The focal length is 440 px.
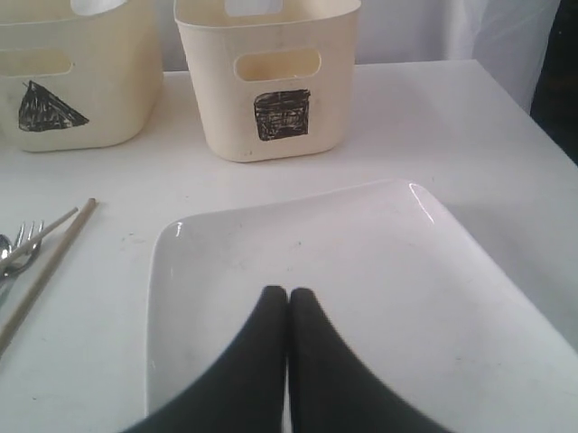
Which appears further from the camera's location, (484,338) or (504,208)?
(504,208)

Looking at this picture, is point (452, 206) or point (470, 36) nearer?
point (452, 206)

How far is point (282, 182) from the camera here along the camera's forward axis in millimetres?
465

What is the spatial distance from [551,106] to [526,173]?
427 millimetres

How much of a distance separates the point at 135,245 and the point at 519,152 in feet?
1.32

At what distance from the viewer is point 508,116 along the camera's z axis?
1.789 ft

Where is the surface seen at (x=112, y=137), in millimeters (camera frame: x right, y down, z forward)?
(-211, -72, 539)

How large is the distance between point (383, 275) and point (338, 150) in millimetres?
201

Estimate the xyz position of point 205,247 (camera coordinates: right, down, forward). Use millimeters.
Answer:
(-71, 43, 382)

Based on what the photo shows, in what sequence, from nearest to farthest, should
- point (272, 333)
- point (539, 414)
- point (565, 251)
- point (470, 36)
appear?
1. point (272, 333)
2. point (539, 414)
3. point (565, 251)
4. point (470, 36)

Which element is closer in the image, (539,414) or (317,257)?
(539,414)

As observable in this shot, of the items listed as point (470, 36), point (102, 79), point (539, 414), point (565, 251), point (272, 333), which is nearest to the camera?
point (272, 333)

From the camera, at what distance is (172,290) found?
348 millimetres

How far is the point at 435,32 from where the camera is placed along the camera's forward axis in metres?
0.74

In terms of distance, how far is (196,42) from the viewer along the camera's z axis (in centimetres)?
39.7

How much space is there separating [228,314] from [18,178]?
330 millimetres

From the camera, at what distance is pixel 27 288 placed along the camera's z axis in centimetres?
36.1

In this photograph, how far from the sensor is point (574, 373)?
0.27 m

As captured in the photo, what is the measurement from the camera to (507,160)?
0.47 meters

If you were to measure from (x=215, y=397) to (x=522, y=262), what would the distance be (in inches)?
13.60

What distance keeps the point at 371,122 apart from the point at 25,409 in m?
0.45

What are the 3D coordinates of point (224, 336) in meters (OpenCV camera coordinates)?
(-0.044, 0.097, 0.313)

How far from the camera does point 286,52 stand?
0.52 metres
